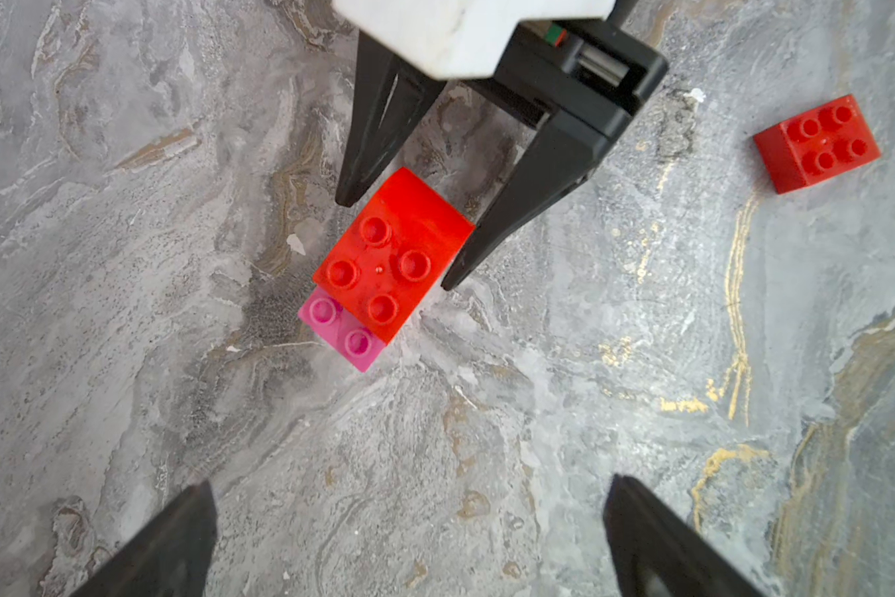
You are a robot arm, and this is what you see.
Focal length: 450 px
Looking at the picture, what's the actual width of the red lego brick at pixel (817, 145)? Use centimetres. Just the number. 3.1
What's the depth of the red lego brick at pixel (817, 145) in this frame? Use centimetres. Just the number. 21.2
